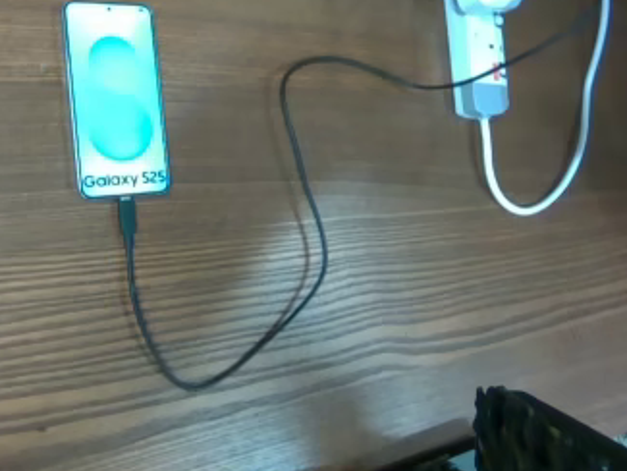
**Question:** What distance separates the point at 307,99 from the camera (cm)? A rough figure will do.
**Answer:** ~56 centimeters

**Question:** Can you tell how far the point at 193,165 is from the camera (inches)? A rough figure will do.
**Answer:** ~19 inches

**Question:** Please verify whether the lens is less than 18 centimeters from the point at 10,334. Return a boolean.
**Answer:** False

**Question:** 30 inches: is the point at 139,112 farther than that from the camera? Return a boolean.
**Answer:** False

